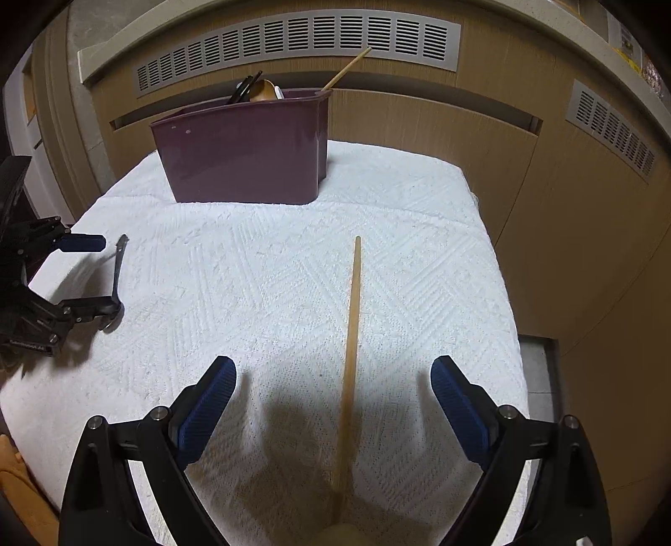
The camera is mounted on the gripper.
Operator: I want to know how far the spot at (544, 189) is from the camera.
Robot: 30.7 cm
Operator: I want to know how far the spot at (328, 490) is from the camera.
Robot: 9.5 cm
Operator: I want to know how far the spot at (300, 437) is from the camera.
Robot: 11.3 cm
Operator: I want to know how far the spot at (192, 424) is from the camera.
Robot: 6.7 cm
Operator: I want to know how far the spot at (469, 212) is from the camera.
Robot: 24.1 cm
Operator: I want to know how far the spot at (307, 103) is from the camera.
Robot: 16.8 cm
